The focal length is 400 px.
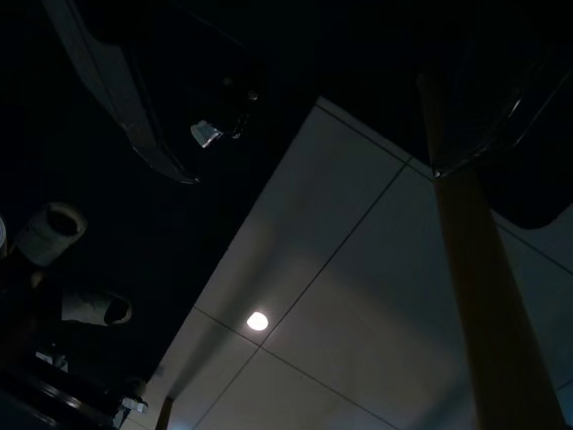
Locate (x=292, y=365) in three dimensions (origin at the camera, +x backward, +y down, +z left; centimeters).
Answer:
(-103.1, 38.2, -1.5)

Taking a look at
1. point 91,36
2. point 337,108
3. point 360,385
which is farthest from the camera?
point 360,385

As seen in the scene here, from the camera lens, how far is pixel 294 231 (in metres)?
0.869

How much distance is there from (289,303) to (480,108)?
892mm

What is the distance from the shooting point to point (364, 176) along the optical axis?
0.791 meters

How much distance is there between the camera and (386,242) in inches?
32.86

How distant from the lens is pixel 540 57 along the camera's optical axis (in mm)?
69

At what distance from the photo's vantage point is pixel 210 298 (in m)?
0.993

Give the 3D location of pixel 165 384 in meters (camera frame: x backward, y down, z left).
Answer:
(-1.168, 0.487, 0.347)

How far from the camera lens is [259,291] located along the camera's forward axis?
3.126ft

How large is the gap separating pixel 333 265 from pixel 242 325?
293 mm

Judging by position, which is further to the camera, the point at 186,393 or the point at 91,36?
the point at 186,393

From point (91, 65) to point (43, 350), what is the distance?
4.433ft

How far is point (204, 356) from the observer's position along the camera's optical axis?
1.086 metres

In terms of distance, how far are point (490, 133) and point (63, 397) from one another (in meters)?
1.296

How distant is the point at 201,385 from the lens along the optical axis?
1.139 metres

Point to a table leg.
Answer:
(494, 321)

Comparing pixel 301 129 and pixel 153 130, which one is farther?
pixel 301 129
